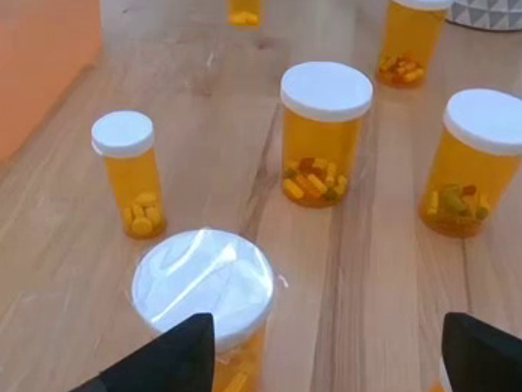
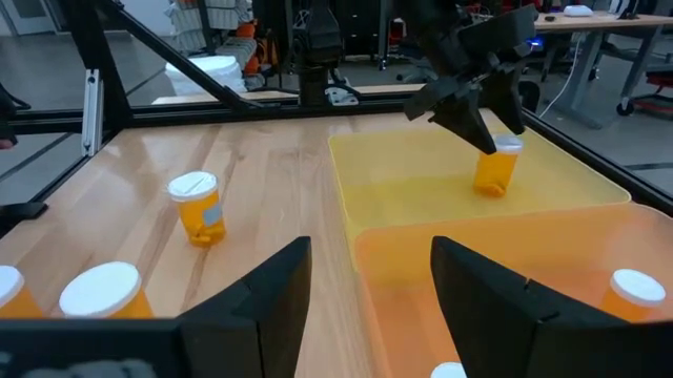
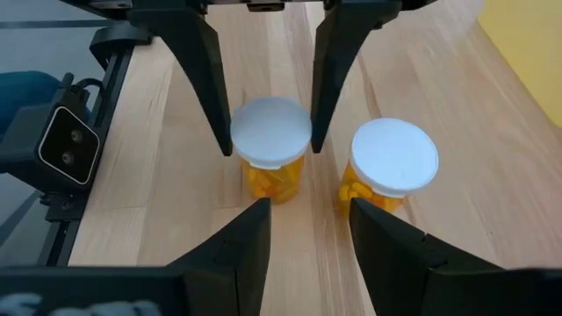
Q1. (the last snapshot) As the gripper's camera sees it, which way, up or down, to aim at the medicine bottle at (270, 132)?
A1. up

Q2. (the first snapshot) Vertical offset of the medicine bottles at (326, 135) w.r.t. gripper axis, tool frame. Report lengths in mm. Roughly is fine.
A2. 28 up

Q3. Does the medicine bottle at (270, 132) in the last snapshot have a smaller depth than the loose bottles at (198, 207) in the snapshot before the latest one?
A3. yes

